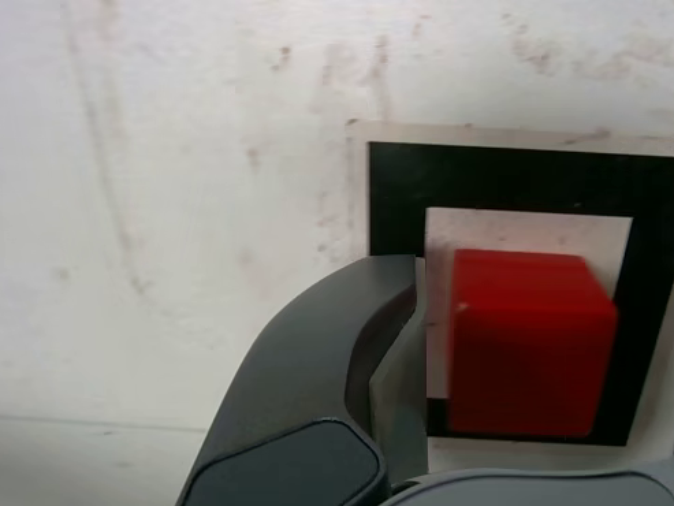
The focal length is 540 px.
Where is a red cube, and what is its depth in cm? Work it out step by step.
Location: (533, 320)
Edge pixels: (450, 340), (610, 348)
Apparent size = √((610 - 450)² + (348 - 340)²) = 160 px
Real size ≈ 4.0 cm
Depth = focal length · real size / apparent size = 540 · 4.0 / 160 = 13.5 cm
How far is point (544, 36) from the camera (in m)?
0.135
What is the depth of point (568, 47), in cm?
13.6
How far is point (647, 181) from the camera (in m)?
0.152
